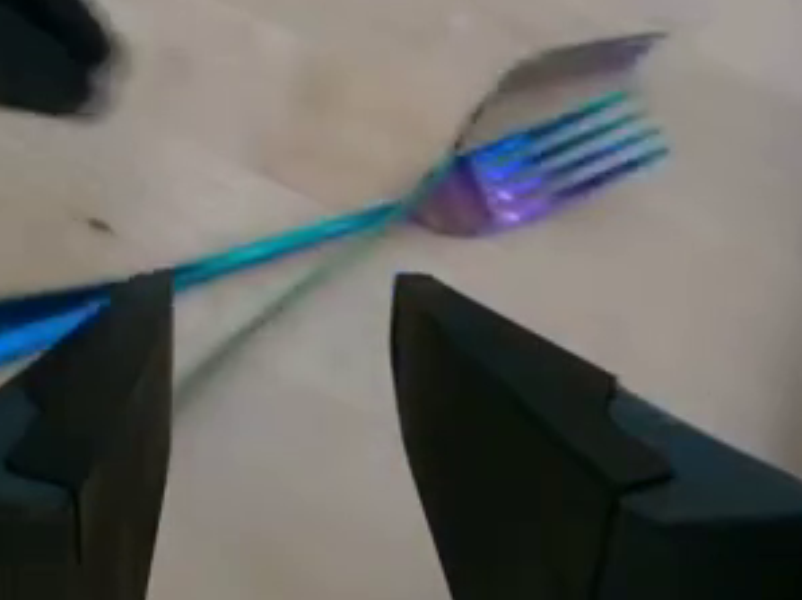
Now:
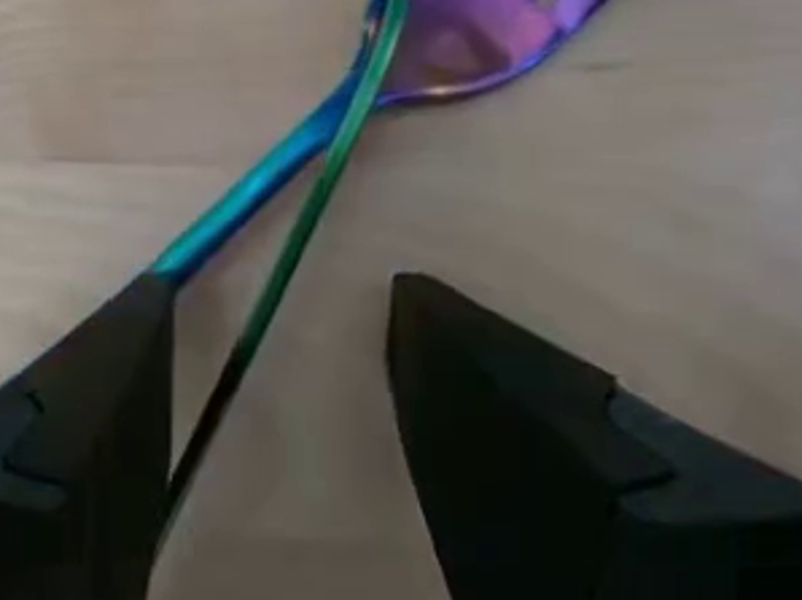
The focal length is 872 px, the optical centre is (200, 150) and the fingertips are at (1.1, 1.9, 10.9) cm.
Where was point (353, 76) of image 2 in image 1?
[404, 200]
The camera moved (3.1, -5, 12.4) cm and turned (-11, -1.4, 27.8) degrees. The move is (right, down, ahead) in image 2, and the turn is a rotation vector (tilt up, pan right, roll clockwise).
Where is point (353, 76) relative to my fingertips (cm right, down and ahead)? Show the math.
Same point in image 1: (404, 200)
Lens distortion: small
Without the rotation = (404, 200) rotated by (11, 1.4, -27.8) degrees = (389, -71)
Disparity in y = -71 − 76 = -147 px
Pixels from centre = -71 − 150 = -221 px
Depth = (focal length × move down − pixels from centre × move ahead) ÷ disparity = (872 × (-5) − (-221) × 12.4) ÷ (-147) = (-4360 − (-2740.4)) ÷ (-147) = -1619.6 ÷ (-147) = 11.0 cm
Right of the camera = (x − centre x) × depth ÷ focal length = (353 − 200) × 11.0 ÷ 872 = 1.9 cm
Down from the camera = (y − centre y) × depth ÷ focal length = (76 − 150) × 11.0 ÷ 872 = -0.9 cm
Offset = (right, down, depth) − fingertips = (1.9, -0.9, 11.0) − (1.1, 1.9, 10.9) = (0.8, -2.8, 0.1) cm
Would the fingertips close on that exact spot? no
